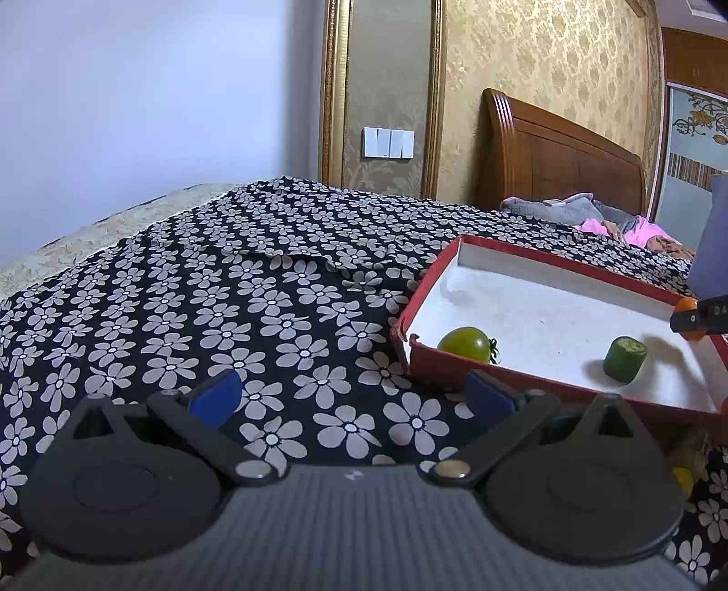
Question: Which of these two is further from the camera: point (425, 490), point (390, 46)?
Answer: point (390, 46)

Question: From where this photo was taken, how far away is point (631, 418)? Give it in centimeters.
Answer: roughly 6.2 cm

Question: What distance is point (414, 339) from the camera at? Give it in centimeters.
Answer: roughly 19.1 cm

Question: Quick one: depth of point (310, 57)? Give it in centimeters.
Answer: roughly 81.4 cm

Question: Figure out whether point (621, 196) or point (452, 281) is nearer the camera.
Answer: point (452, 281)

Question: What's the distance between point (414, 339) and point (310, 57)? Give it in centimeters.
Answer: roughly 95.1 cm

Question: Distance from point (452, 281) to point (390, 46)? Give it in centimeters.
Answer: roughly 87.3 cm

